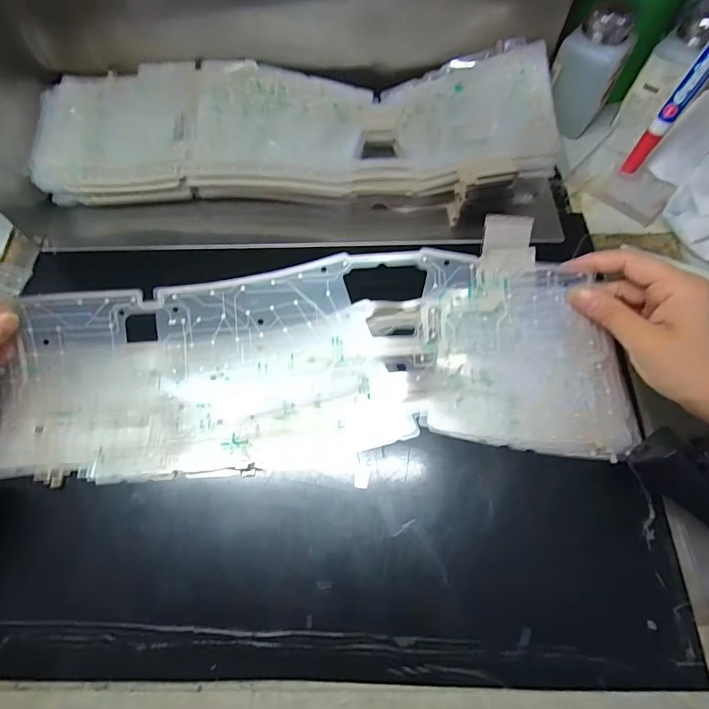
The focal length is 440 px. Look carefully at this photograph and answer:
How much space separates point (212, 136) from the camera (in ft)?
1.274

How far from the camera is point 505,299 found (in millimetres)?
322

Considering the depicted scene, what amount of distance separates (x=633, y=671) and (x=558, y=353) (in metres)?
0.197

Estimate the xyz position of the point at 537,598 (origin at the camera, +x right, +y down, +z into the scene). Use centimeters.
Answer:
(11.5, 15.3, 27.3)

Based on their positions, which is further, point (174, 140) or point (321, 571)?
point (174, 140)

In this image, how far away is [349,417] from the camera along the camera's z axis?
1.043 ft

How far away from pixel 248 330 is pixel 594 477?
0.267 metres

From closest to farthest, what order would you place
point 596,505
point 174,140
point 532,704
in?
point 532,704 < point 596,505 < point 174,140

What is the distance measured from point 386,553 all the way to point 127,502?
0.178 meters

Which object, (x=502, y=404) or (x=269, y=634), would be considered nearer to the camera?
(x=269, y=634)

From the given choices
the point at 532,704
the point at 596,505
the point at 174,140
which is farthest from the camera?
the point at 174,140

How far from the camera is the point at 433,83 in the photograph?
40.9cm

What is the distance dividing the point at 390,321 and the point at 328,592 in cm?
19.7

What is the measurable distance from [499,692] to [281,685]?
126mm

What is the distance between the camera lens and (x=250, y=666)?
0.257m

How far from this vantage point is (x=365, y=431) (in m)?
0.314

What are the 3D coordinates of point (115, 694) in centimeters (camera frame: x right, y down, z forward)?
(-14.0, 19.9, 25.4)

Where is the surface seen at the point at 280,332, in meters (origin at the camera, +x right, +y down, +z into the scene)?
(-0.055, -0.016, 0.326)

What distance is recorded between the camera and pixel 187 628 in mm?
265

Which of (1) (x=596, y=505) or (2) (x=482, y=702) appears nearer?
(2) (x=482, y=702)

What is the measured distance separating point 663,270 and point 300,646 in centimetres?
32.0

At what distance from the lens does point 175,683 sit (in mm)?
256

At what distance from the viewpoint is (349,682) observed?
25.3cm
